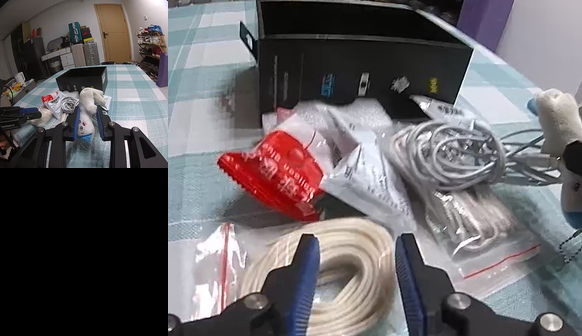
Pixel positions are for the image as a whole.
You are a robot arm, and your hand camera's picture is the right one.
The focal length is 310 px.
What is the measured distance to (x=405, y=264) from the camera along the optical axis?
3.92 inches

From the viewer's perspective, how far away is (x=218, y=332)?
2.41 inches

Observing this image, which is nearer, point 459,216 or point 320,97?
point 459,216

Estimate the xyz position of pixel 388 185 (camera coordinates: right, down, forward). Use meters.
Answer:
(0.007, 0.010, 0.174)

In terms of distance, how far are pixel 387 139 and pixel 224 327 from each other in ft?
0.540

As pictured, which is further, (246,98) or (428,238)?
(246,98)

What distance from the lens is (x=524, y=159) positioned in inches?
7.46

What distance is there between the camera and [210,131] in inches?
8.43

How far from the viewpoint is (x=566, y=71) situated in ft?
4.114

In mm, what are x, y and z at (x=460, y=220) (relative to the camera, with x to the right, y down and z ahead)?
(50, 31, 175)

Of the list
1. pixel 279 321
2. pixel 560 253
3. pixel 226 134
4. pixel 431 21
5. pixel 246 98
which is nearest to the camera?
pixel 279 321

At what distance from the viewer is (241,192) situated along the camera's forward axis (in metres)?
0.178

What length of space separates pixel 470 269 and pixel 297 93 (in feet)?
0.554

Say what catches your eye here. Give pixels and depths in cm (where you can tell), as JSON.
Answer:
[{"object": "red packet", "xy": [280, 175], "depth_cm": 15.2}, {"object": "coiled grey cable", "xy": [452, 155]}, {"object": "open black box", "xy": [361, 64], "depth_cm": 22.2}]

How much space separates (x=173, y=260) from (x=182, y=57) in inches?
10.62

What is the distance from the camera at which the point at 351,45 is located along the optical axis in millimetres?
208

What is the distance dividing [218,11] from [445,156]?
1.612 ft

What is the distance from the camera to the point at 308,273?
95 mm
